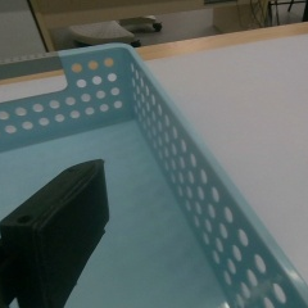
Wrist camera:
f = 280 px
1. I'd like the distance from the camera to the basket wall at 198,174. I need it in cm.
approx. 18.0 cm
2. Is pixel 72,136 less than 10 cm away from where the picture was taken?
no
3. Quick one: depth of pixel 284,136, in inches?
approx. 11.5 in
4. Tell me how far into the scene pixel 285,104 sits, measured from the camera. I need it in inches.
approx. 13.2 in
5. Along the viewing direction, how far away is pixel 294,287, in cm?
approx. 10.8 cm
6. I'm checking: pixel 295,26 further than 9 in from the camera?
yes
